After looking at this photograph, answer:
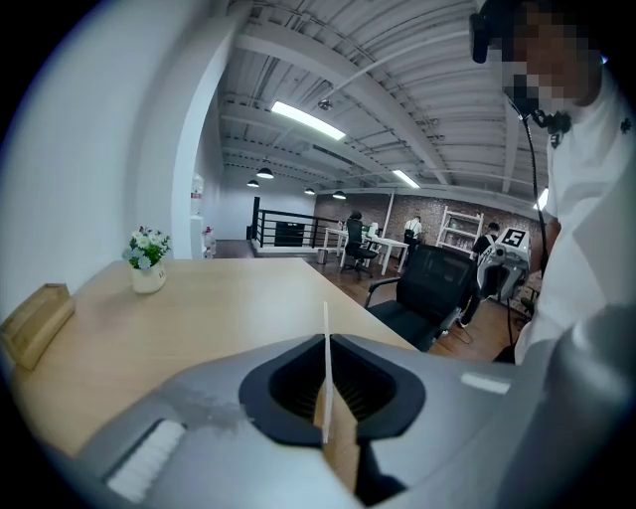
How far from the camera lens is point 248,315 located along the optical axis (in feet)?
1.114

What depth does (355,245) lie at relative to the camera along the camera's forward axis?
2686mm

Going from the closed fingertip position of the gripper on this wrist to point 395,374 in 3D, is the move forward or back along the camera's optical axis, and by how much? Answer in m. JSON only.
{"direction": "back", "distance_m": 0.055}

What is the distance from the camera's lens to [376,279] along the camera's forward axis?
270.2 centimetres

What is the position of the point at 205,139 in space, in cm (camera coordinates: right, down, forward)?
(-192.7, -196.4, 174.6)

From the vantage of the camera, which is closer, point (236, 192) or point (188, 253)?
point (188, 253)

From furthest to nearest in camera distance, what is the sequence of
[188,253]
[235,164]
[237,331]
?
[235,164] → [188,253] → [237,331]

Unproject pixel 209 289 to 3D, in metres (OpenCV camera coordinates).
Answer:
(-0.345, 0.102, 0.397)

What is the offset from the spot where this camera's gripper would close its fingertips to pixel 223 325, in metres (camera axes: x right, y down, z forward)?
(-0.226, 0.101, 0.174)

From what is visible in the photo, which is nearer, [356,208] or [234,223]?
[234,223]

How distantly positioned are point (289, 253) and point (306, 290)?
3088 millimetres

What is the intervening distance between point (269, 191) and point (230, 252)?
2873 mm

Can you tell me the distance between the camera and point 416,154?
2517 millimetres

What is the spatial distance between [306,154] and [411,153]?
251.9 cm

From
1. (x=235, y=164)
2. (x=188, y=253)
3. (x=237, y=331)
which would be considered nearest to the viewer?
(x=237, y=331)

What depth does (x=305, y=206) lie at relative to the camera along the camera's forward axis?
5.270m

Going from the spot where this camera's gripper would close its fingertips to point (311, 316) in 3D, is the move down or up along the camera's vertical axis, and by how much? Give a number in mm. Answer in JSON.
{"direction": "down", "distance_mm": 108}

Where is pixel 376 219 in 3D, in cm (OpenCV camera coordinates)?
(189.1, -128.9, 485.6)

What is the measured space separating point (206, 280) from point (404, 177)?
12.545 feet

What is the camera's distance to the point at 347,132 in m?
2.538

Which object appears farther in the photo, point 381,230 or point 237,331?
point 381,230

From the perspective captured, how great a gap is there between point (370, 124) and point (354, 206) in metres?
3.359

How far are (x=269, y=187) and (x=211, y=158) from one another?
2.441 metres

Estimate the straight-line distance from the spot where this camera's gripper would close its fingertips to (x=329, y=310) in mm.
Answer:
336

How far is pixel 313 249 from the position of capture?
3859mm

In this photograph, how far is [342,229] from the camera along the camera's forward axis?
3378 mm

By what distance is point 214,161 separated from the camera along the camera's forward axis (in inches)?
110.27
